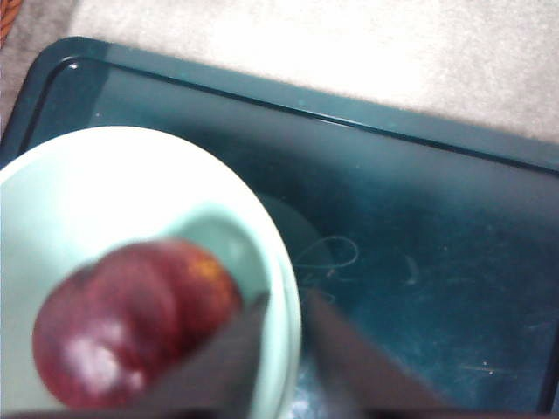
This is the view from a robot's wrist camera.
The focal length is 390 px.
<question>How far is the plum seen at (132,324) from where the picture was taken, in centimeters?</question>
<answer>Roughly 10.6 cm.</answer>
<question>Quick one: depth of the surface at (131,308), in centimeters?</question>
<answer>Roughly 10.7 cm.</answer>
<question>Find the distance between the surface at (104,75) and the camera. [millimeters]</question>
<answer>Roughly 192 mm.</answer>
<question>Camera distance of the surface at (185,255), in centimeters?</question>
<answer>Roughly 12.4 cm.</answer>
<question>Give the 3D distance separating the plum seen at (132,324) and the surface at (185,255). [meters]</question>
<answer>Roughly 0.026 m.</answer>
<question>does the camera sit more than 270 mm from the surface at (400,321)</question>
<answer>Nope.</answer>
